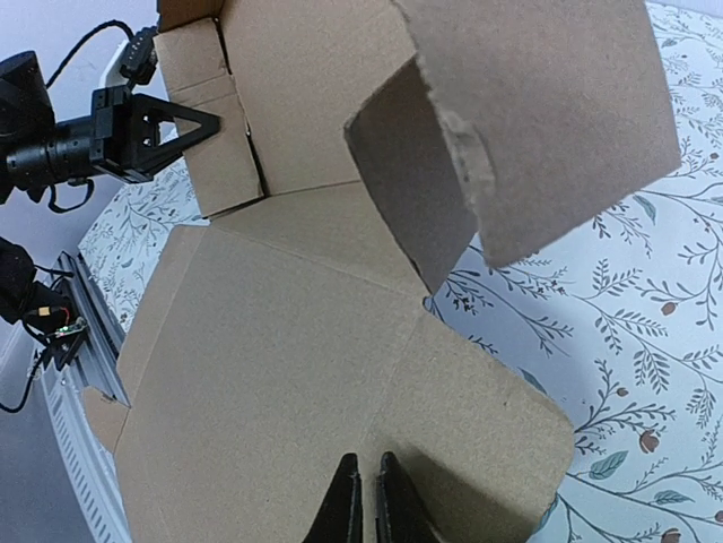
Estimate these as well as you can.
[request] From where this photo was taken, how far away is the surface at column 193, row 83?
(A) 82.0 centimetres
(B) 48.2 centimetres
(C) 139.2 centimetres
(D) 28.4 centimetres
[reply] (D)
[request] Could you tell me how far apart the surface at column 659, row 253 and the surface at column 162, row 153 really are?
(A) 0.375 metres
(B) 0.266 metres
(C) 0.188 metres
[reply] (A)
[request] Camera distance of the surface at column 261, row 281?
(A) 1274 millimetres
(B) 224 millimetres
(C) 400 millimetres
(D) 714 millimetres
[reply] (B)
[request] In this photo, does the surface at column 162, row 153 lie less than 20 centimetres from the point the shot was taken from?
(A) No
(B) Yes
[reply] (A)
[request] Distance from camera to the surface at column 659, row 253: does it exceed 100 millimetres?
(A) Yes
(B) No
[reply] (A)
